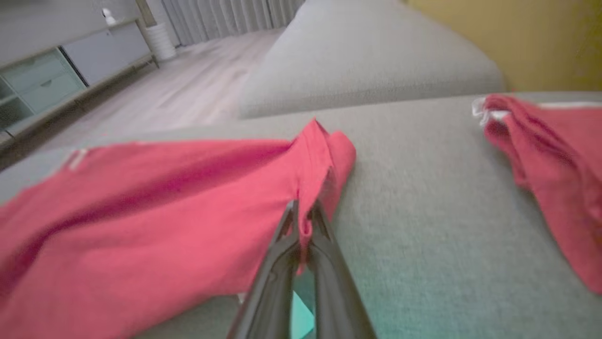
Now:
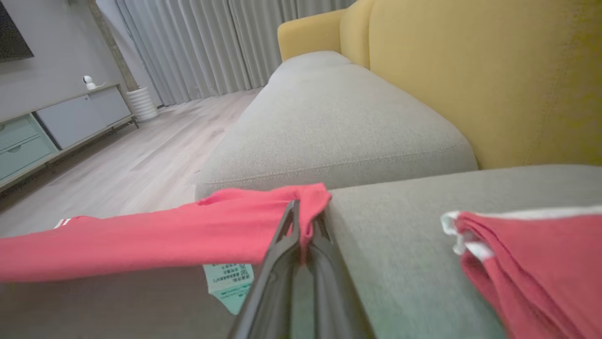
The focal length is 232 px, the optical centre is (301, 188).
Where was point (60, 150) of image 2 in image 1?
[87, 87]
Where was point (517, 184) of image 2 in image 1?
[542, 100]
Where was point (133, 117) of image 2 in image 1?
[153, 56]
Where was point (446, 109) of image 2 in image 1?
[485, 44]
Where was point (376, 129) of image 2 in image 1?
[414, 57]
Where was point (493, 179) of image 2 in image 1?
[521, 96]
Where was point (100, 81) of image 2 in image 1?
[118, 15]
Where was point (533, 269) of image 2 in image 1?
[539, 116]
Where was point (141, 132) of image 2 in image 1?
[161, 72]
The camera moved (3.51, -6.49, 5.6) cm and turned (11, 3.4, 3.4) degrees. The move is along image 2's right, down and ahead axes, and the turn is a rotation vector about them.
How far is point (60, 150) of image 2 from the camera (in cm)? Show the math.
Same point in image 1: (87, 87)
Lens distortion: too large to triangulate
Depth ≈ 176.3 cm
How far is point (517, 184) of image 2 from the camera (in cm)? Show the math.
Same point in image 1: (542, 100)
Lens distortion: too large to triangulate
Depth ≈ 24.4 cm
